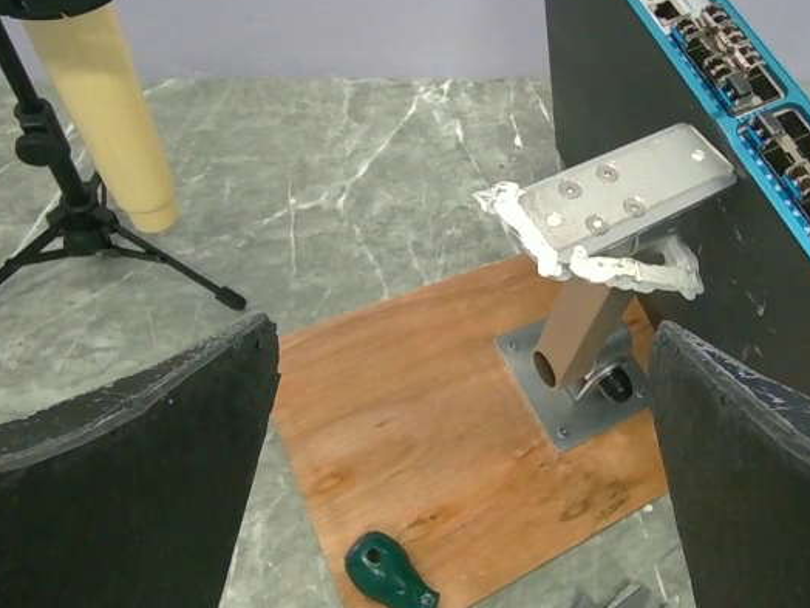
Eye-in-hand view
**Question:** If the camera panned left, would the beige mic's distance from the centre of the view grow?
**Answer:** no

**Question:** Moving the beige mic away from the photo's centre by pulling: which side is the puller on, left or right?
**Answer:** left

